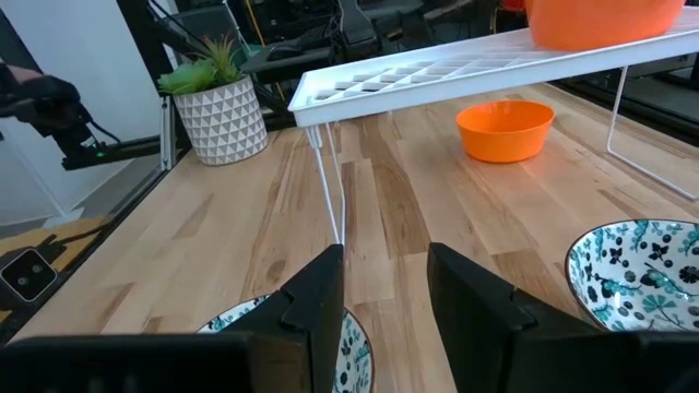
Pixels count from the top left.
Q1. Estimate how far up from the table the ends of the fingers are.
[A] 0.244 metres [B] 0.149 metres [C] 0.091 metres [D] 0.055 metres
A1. B

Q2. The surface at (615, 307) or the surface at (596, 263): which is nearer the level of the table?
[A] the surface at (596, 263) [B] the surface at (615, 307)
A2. B

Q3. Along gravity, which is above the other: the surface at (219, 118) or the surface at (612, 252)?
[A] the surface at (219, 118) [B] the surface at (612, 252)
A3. A

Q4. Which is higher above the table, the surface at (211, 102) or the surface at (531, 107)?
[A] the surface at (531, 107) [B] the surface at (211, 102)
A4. B

